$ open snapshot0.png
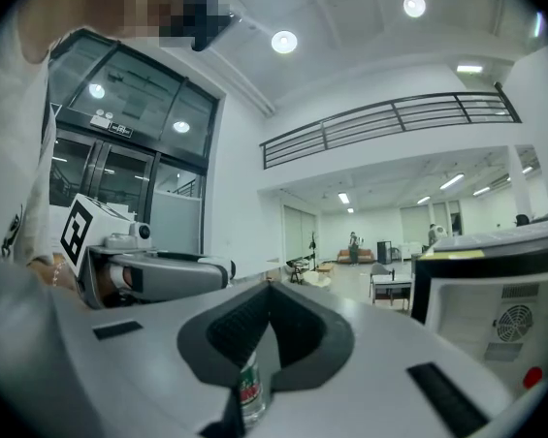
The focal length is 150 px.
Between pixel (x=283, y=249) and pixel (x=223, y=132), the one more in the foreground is pixel (x=223, y=132).
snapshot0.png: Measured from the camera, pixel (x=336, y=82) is 2.63 metres away.
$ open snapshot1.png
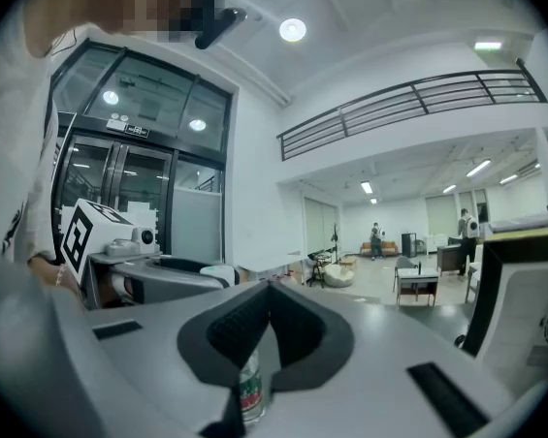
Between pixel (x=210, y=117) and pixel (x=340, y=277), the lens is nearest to pixel (x=210, y=117).
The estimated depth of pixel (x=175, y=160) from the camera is 1.91 metres.
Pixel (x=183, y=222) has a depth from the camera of 2.10 metres.
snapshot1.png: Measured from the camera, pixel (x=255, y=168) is 2.86 metres away.
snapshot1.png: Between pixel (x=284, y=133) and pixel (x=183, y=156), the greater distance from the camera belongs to pixel (x=284, y=133).
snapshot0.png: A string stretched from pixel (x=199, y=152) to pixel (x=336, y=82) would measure 3.70 metres.
